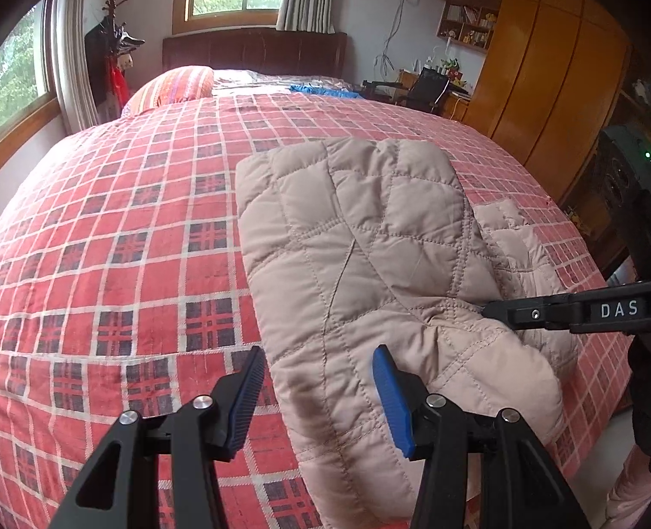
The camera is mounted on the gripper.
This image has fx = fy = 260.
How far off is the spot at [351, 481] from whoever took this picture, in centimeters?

roughly 9.3 cm

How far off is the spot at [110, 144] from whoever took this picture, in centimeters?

roughly 37.2 cm

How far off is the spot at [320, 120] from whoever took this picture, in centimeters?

roughly 49.1 cm

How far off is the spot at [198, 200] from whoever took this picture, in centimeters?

roughly 27.9 cm

